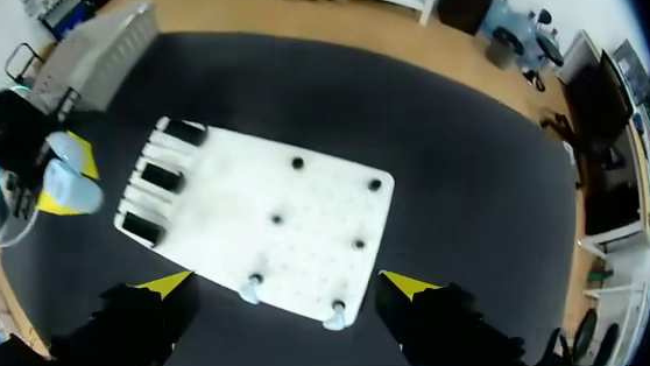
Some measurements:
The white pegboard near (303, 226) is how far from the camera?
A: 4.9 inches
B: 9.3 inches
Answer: B
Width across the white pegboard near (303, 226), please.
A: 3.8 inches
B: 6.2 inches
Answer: B
